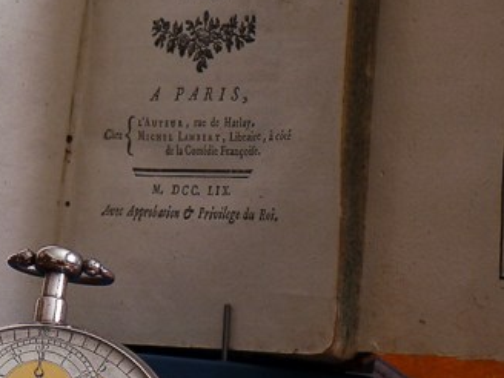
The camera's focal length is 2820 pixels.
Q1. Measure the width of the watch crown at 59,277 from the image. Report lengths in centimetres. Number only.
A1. 2.1

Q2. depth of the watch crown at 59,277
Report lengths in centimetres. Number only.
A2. 58.1

